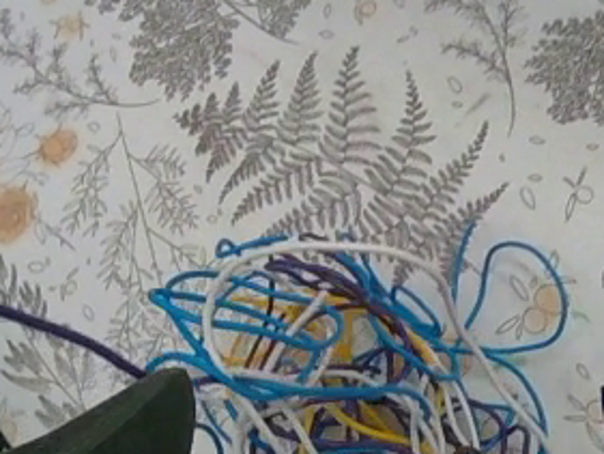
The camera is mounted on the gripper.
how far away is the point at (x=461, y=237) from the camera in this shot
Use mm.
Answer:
319 mm
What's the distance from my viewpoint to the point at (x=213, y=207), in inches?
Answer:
14.6 in
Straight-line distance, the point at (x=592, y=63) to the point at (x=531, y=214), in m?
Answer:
0.066 m
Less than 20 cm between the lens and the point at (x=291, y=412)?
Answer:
no
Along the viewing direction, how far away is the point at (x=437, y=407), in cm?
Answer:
27.8 cm
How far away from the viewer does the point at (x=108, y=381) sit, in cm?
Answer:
36.1 cm
